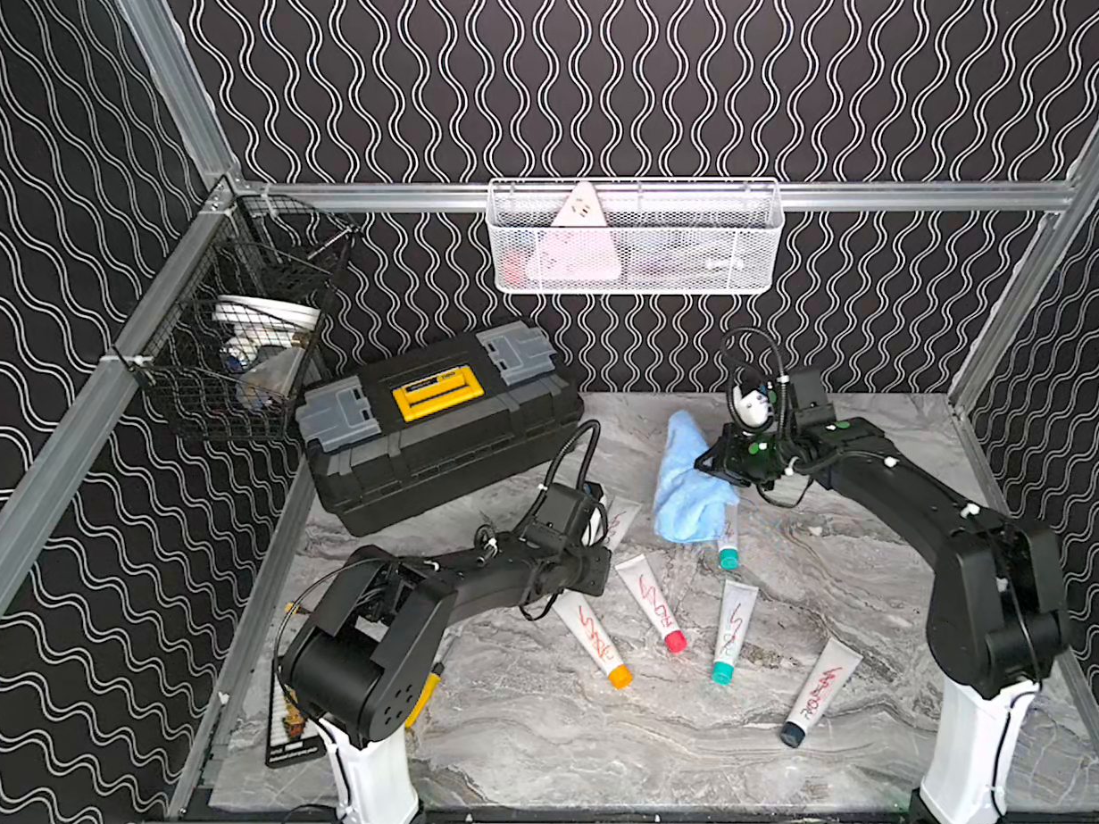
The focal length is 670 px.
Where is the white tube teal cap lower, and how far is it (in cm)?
(736, 604), 95.3 cm
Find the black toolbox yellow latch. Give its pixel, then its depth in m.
(440, 426), 0.963 m
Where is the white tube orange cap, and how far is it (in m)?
(575, 608), 0.947 m
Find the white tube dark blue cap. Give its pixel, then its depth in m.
(840, 661), 0.912 m
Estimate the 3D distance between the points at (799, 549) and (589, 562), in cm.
35.3
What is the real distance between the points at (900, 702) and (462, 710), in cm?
57.9
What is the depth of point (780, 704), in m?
0.878
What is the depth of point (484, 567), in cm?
61.0
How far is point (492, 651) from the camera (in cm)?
92.4
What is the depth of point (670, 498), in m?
0.925
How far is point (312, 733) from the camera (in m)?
0.840
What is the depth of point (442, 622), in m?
0.521
